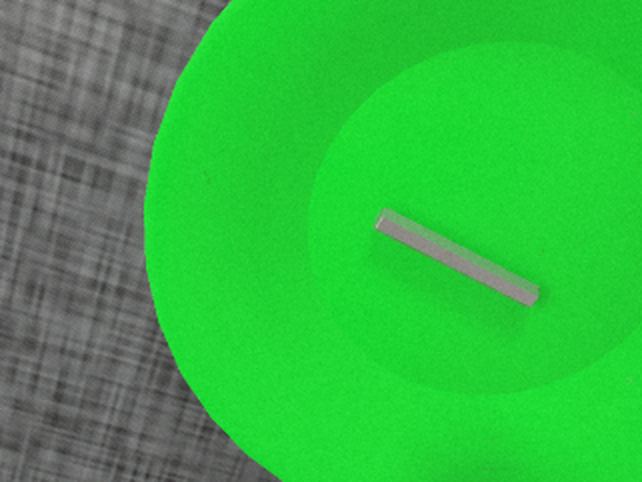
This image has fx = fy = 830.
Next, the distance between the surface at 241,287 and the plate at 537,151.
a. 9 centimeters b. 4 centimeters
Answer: a
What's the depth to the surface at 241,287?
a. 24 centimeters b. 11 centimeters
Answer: a
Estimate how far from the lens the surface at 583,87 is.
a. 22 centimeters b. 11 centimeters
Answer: a
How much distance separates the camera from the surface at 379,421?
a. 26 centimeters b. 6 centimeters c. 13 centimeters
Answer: a
